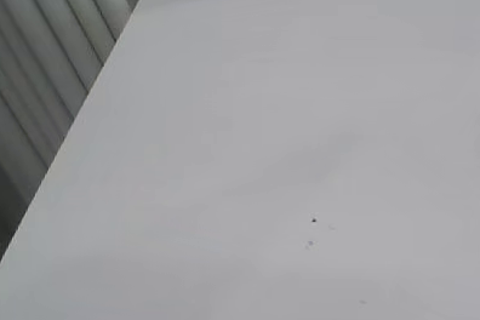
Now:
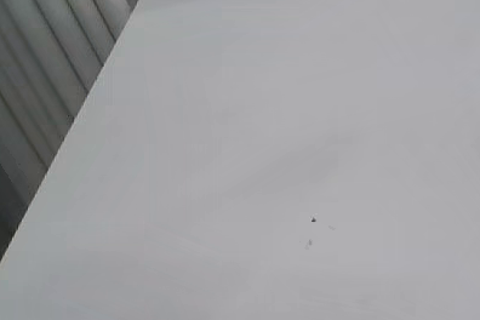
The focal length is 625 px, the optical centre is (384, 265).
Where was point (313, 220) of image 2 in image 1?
[313, 220]
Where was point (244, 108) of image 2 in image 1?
[244, 108]
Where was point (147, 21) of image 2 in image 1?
[147, 21]
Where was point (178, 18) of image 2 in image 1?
[179, 18]
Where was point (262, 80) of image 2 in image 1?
[262, 80]
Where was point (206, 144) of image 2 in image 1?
[206, 144]
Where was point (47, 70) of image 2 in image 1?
[48, 71]
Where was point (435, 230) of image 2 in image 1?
[436, 230]
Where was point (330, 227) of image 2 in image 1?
[330, 227]
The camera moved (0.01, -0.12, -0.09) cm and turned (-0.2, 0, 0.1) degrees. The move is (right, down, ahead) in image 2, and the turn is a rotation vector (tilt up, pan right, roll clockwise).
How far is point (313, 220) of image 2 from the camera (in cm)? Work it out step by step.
Same point in image 1: (313, 220)
Lens distortion: small
With the camera's turn undone = (313, 220) rotated by (0.2, 0, -0.1) degrees = (313, 218)
Disparity in y = 218 - 220 = -2 px, too small to triangulate
Depth by eye ≈ 44.3 cm
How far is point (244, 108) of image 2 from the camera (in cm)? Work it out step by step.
Same point in image 1: (244, 108)
Lens distortion: small
With the camera's turn undone = (244, 108) rotated by (0.2, 0, -0.1) degrees = (244, 106)
Disparity in y = 106 - 108 = -2 px, too small to triangulate
Depth by eye ≈ 50.9 cm
